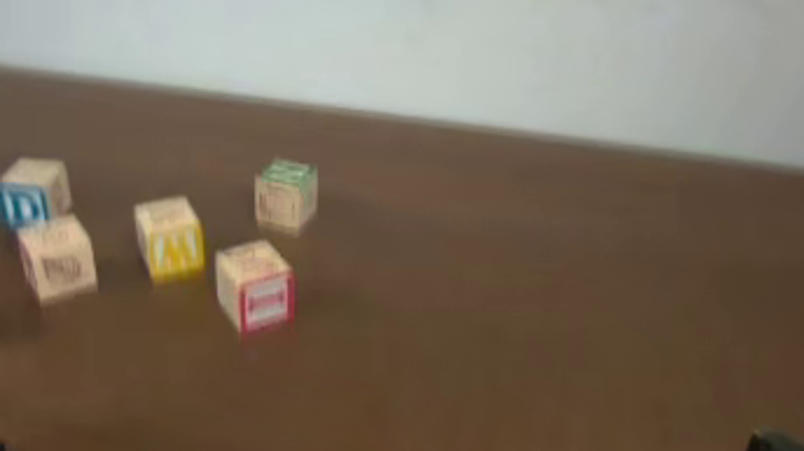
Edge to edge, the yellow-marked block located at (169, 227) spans 1.3 inches.
